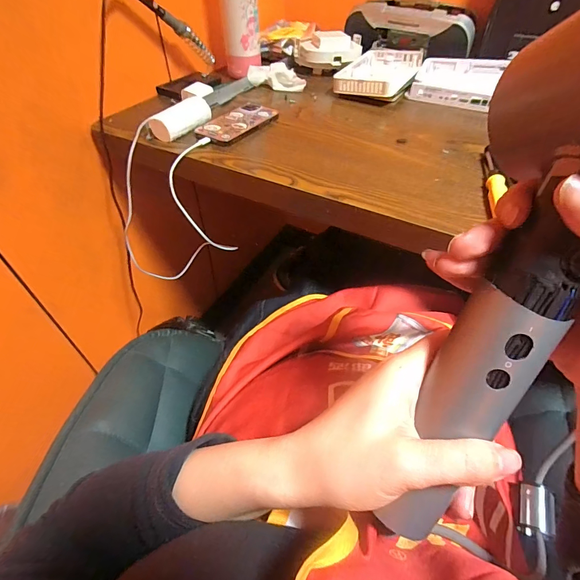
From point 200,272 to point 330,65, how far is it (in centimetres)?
58.5

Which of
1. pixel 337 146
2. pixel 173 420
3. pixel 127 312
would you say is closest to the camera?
pixel 173 420

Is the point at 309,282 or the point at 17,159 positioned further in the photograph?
the point at 309,282

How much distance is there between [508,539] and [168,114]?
62.2 centimetres

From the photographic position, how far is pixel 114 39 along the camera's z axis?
19.70 inches

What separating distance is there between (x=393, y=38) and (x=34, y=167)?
741 mm

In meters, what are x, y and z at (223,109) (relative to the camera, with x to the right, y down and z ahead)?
(-0.115, -0.311, 0.586)

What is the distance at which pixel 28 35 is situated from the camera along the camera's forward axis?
1.367 ft

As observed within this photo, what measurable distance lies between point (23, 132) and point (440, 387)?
1.932 feet

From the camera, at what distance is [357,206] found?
414mm

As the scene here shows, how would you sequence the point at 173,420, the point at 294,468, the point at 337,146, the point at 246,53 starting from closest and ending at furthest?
the point at 294,468 → the point at 173,420 → the point at 337,146 → the point at 246,53

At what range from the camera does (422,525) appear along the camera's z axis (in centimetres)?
17.2

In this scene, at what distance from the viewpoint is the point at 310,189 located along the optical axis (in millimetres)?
430

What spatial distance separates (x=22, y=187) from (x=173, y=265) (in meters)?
0.27

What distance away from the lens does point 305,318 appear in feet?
1.56

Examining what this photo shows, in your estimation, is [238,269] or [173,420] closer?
[173,420]

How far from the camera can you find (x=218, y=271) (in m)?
1.01

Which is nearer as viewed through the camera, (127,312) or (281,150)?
(281,150)

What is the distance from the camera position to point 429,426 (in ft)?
0.53

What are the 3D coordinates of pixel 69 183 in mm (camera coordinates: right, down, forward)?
(-360, -174, 555)

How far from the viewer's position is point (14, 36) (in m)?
0.41

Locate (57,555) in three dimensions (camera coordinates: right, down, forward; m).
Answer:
(-0.143, 0.163, 0.209)

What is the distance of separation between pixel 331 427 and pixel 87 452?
0.34 m
